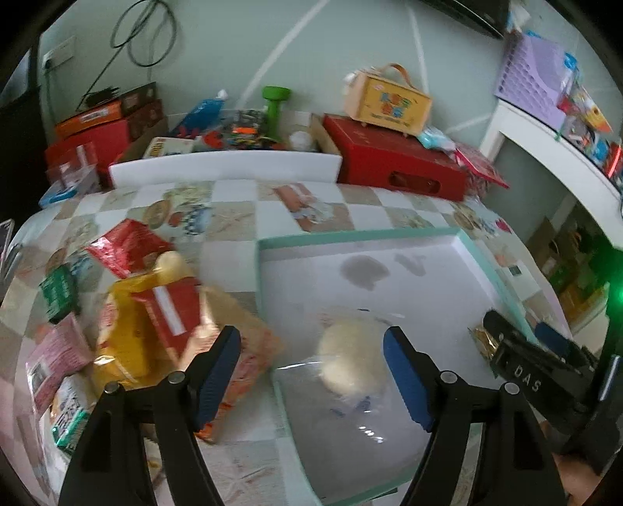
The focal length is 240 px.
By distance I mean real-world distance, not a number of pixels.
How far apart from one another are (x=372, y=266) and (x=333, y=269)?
4.7 centimetres

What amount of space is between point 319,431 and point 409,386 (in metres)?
0.106

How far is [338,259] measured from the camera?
262 mm

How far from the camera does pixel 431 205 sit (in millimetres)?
382

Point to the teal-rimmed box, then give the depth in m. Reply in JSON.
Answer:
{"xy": [351, 236], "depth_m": 0.257}

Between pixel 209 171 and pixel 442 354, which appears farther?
pixel 209 171

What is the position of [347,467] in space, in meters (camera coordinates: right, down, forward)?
(0.027, 0.147, 0.129)

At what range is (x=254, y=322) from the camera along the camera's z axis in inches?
5.63

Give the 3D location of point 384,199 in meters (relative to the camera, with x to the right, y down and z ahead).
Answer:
(0.117, -0.108, 0.357)

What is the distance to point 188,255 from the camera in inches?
9.16

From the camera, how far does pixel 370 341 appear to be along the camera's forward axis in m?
0.156

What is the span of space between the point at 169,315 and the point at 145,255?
8.1cm

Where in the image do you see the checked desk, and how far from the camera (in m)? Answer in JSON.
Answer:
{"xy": [234, 218], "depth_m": 0.275}

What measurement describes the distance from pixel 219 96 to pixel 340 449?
25.21 inches

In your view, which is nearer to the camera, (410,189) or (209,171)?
(209,171)

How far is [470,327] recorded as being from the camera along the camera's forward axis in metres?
0.226

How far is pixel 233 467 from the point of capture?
120 millimetres

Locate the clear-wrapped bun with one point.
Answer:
[351, 360]

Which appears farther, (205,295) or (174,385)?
(205,295)

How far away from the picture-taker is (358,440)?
0.475 feet
